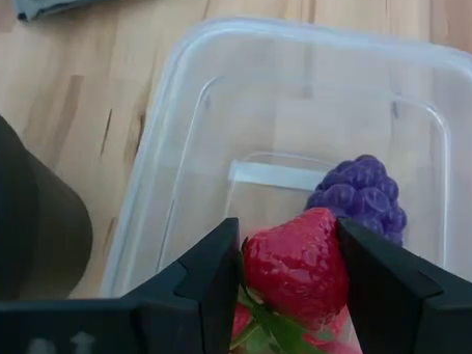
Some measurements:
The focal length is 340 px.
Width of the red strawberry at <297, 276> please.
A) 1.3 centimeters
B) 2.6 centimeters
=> B
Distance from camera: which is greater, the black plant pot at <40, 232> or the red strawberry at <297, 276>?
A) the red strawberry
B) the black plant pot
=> B
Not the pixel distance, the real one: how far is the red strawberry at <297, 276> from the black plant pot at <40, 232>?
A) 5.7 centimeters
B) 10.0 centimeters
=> B
